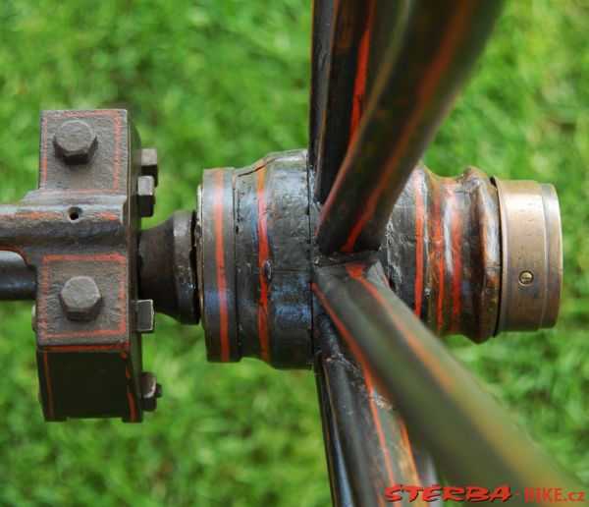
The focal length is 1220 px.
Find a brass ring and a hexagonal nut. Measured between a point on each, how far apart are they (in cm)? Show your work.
Brass ring: at (529, 256), depth ≈ 60.4 cm
Hexagonal nut: at (80, 299), depth ≈ 57.7 cm
Offset across the image ≈ 21.9 cm
Depth offset = 60.4 − 57.7 = 2.7 cm
Straight-line distance = √(offset across the image² + depth offset²) = √(21.9² + 2.7²) = 22.1 cm
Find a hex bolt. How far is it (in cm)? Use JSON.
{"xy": [75, 141], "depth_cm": 61.2}
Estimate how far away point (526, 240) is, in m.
0.605
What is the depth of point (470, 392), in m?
0.448
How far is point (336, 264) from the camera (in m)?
0.590
